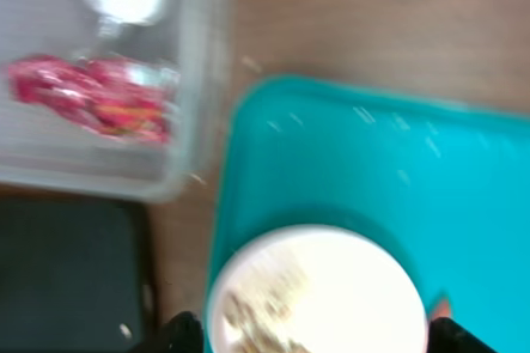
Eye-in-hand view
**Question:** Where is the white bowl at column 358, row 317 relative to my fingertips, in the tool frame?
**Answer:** 3.8 cm to the right, 17.6 cm down, 19.0 cm forward

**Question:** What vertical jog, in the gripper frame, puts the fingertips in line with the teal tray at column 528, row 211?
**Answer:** 8.4 cm down

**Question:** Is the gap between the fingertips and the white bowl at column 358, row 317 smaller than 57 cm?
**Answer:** yes

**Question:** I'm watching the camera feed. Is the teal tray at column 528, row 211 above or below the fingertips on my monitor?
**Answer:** above

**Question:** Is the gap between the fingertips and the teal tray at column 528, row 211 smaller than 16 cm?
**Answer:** no

